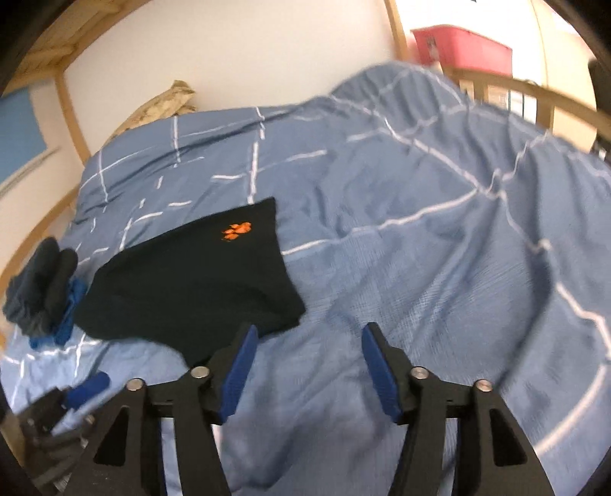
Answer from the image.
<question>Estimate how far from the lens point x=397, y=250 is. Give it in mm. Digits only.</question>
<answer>205</answer>
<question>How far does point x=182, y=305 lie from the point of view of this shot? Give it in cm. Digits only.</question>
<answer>21.3</answer>
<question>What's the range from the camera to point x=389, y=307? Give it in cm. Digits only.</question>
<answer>16.7</answer>
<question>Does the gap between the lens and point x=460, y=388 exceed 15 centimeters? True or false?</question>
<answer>false</answer>
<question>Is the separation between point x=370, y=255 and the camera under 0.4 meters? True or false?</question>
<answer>true</answer>
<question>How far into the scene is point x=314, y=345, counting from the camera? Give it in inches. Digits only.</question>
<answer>6.4</answer>
